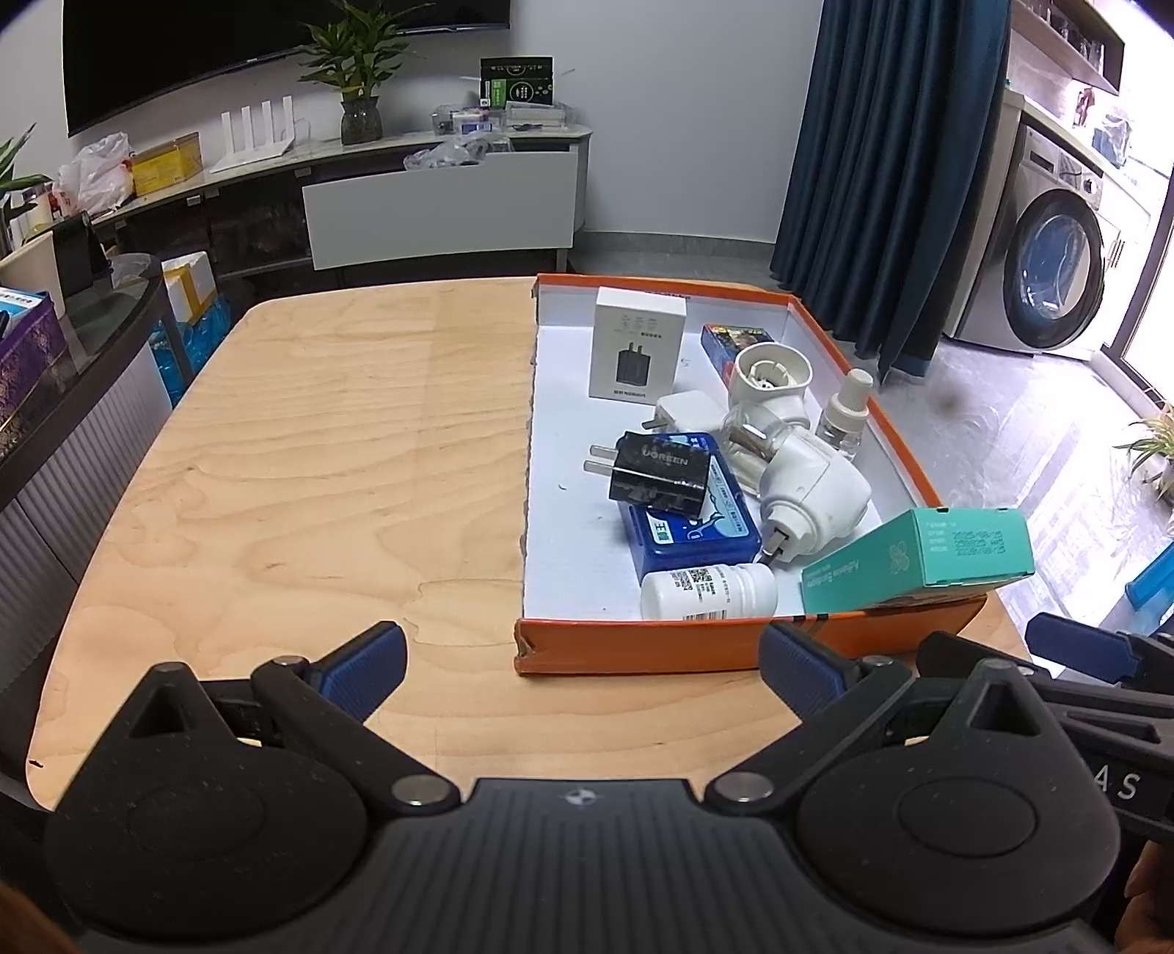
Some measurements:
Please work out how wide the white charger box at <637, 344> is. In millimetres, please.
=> About 50 mm.
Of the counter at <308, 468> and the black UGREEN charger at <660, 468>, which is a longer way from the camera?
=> The counter.
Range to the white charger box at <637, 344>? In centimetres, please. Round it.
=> About 30 cm.
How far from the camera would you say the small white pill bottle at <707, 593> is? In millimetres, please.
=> About 201 mm.
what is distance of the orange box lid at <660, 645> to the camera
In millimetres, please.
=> About 186 mm.
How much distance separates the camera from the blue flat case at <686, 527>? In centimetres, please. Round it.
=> About 22 cm.
